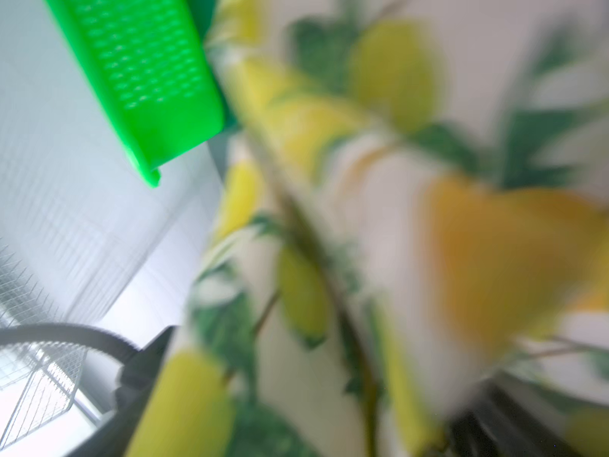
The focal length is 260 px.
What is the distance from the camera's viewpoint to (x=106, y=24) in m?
0.202

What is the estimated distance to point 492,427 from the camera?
0.230 feet

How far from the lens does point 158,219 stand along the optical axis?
0.517m

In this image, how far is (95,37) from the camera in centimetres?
19.9

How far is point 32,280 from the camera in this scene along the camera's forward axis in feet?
1.515

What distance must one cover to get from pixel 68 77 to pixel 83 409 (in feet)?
1.879

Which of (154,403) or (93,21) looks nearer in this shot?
(154,403)

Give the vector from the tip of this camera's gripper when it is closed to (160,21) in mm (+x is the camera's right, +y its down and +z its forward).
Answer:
(-128, -215, 128)

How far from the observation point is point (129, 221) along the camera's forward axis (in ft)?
1.631

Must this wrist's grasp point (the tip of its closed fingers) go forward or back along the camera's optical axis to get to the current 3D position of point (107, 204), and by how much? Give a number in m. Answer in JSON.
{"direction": "forward", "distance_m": 0.378}

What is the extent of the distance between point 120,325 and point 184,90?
506mm

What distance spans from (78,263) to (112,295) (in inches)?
3.18

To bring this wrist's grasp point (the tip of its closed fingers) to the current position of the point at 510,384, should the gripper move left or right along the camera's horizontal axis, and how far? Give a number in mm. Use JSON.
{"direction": "right", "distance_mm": 53}

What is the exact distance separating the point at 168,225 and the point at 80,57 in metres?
0.367

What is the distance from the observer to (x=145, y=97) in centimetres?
22.7

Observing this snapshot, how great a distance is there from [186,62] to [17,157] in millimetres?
363

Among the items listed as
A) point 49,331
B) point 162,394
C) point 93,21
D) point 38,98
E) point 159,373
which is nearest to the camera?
point 162,394

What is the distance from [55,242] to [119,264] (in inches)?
3.79

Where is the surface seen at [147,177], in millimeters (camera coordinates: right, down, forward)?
(-147, -46, 250)

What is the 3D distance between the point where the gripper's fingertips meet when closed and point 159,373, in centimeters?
6.8

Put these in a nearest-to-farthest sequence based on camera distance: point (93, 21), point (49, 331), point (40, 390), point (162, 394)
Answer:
point (162, 394) → point (49, 331) → point (93, 21) → point (40, 390)

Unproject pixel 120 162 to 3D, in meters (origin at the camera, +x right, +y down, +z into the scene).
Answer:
(-0.318, -0.109, 0.462)

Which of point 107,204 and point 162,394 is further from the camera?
point 107,204

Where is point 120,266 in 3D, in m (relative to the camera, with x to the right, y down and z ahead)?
(-0.350, 0.067, 0.515)

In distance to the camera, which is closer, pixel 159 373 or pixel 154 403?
pixel 154 403

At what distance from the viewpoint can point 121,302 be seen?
0.537 metres

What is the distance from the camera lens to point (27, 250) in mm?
448
